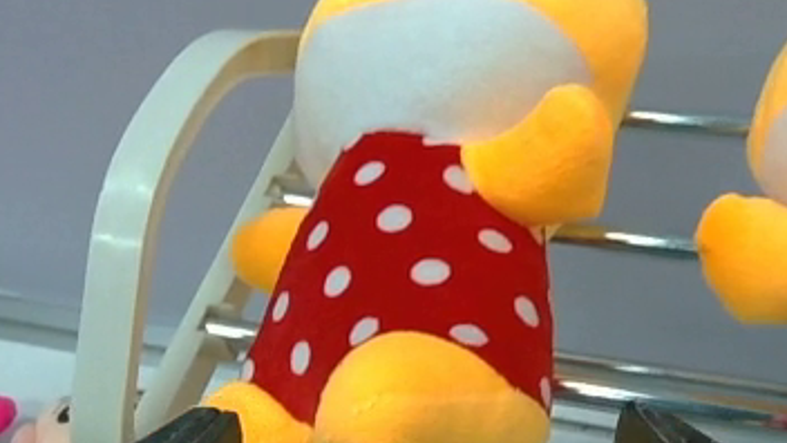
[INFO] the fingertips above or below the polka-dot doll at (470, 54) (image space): Below
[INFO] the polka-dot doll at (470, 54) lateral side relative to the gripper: Right
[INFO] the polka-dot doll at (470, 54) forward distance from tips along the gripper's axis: 4 inches
